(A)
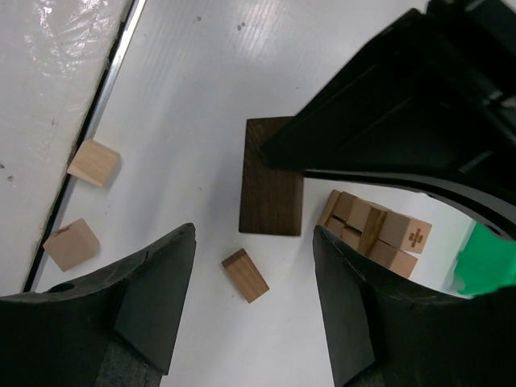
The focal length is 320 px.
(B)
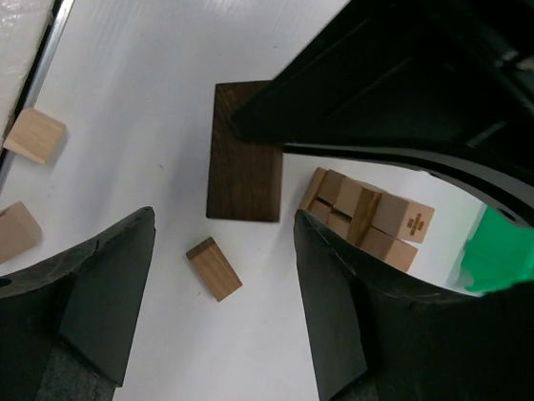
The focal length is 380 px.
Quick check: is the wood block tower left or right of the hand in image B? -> Right
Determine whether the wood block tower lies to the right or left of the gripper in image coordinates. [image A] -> Right
